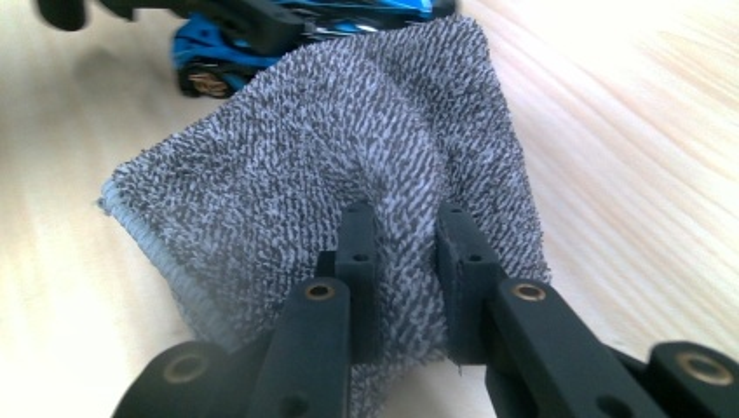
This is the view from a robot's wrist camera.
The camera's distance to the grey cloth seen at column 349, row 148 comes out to 3.5 inches.
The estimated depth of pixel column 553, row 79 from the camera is 7.3 inches.
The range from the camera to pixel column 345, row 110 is 3.6 inches.
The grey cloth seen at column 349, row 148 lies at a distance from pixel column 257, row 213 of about 1.0 inches.
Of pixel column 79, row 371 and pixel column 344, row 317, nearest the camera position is pixel column 344, row 317.
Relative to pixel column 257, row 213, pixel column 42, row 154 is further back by 4.3 inches.
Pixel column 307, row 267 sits 3.4 inches from the camera.
